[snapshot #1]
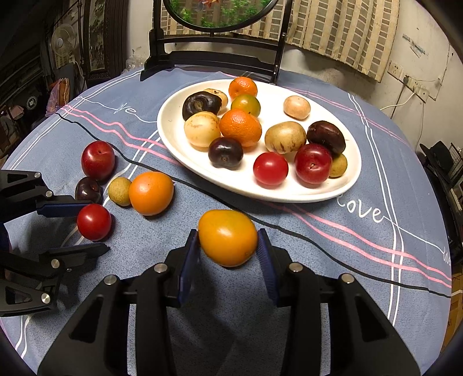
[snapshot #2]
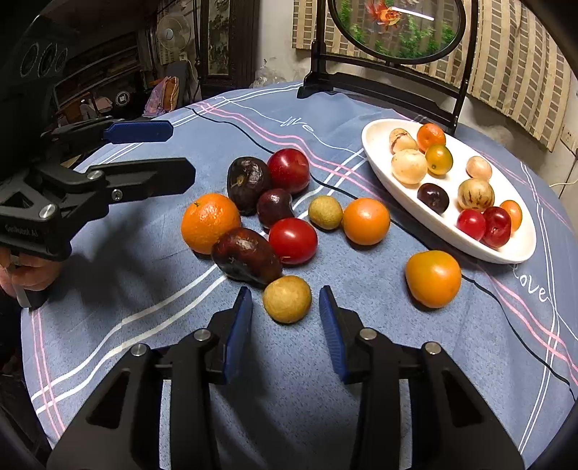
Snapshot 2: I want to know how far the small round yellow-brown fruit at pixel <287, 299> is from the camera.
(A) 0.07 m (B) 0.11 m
B
